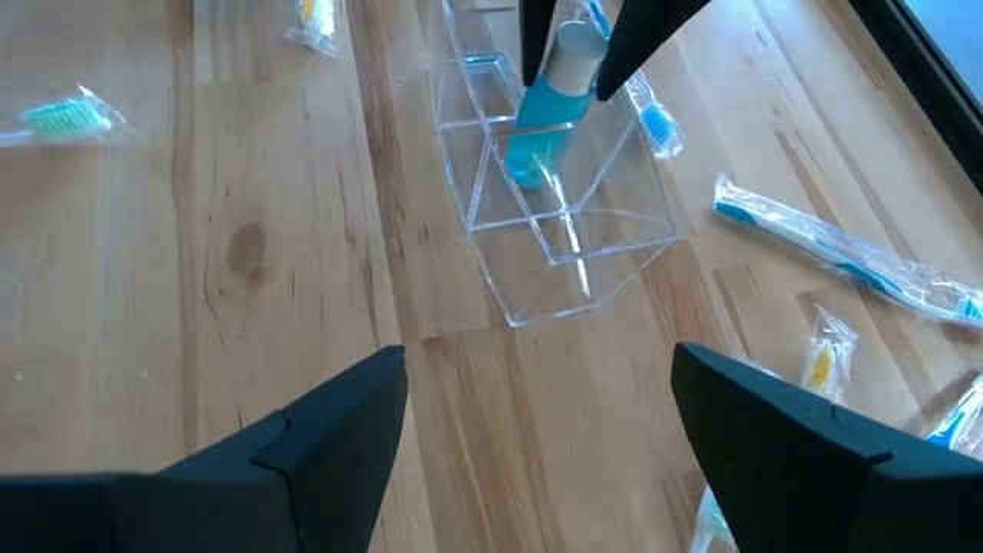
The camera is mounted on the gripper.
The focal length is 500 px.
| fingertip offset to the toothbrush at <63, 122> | 22.0cm left, then 4.2cm up, then 14.8cm forward |
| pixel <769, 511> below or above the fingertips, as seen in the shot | below |
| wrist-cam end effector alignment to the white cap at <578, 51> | 2.0cm right, then 7.1cm up |
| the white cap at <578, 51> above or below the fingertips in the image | above |
